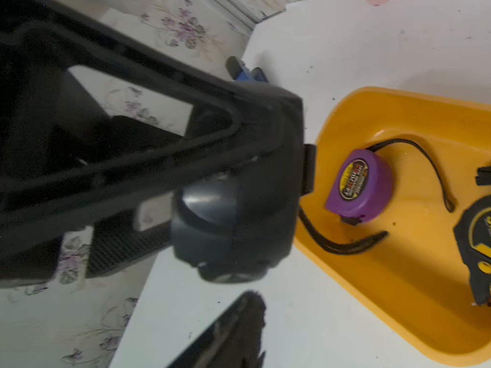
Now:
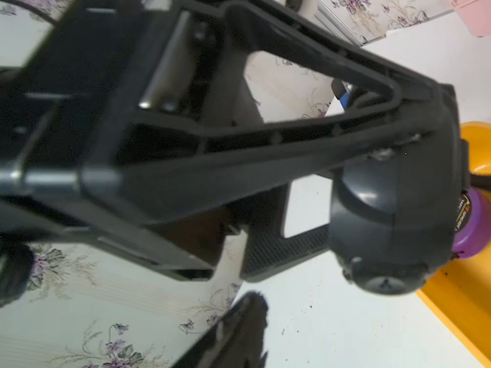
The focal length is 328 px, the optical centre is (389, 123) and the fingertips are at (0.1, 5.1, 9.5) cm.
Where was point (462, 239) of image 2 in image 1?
[361, 203]
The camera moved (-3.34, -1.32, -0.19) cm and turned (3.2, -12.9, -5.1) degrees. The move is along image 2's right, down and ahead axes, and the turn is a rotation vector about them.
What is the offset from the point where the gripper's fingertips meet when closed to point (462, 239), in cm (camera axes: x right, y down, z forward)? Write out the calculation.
In image 1: (361, 203)
Lens distortion: small
Without the rotation = (361, 203) rotated by (-3.2, 12.9, 5.1) degrees = (427, 224)
Parallax in x = 427 - 462 = -35 px
Pixels from centre = 427 - 389 = 38 px
Depth = (focal length * move right - pixels from centre * move ahead) / parallax = (328 * (-3.34) - 38 * (-0.19)) / (-35) = (-1095.52 - (-7.22)) / (-35) = -1088.3 / (-35) = 31.1 cm
Right of the camera: about 6.9 cm
Down from the camera: about 10.2 cm
Offset = (right, down, depth) - fingertips = (6.9, 10.2, 31.1) - (0.1, 5.1, 9.5) = (6.8, 5.1, 21.6) cm
If I closed now, would that point be between the fingertips? no
